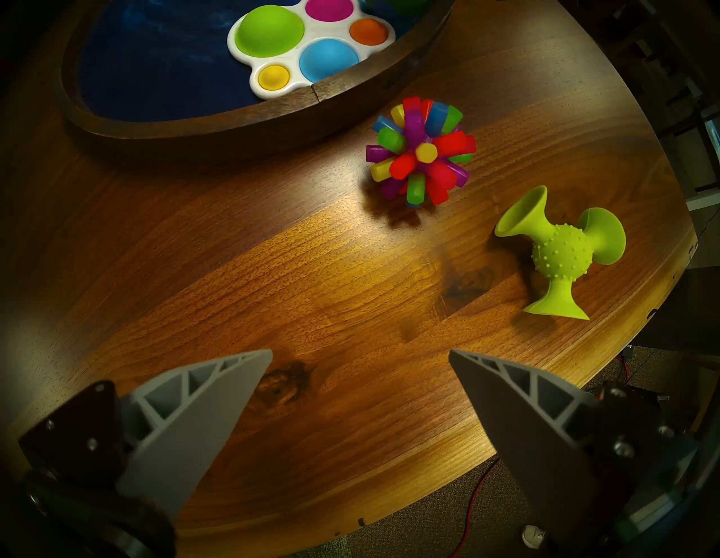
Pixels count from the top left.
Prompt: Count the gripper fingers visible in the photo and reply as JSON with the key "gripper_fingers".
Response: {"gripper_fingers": 2}

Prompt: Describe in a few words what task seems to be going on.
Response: Gripper reaching toward tabletop objects

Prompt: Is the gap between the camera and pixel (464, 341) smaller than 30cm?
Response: yes

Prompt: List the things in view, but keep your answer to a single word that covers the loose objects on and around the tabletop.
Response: Toys

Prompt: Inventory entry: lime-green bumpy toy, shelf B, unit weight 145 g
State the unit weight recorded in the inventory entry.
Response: 145 g

